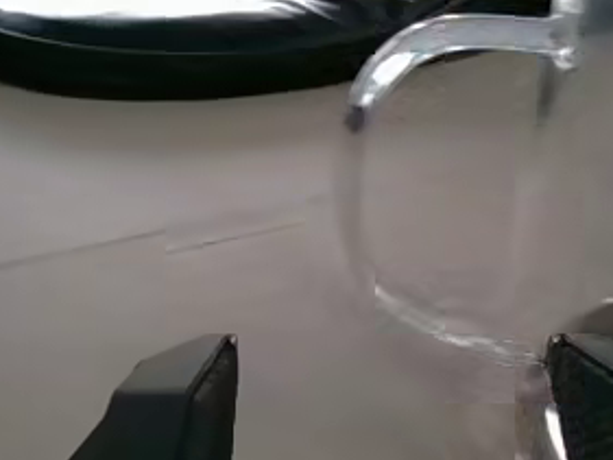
Comparing point (x=214, y=343) with point (x=171, y=245), the object at greater depth is point (x=171, y=245).
The camera depth at point (x=574, y=349) is 9.7 cm.
Looking through the camera, point (x=579, y=349) is about 9.5 cm away.
Looking through the camera, point (x=123, y=264) is about 22.2 cm away.
The 3D distance between point (x=212, y=315) and point (x=171, y=245) comes to 4.1 cm.
Point (x=177, y=240) lies at roughly 23.3 cm from the camera.
The distance of point (x=214, y=343) from point (x=123, y=264) is about 11.7 cm.
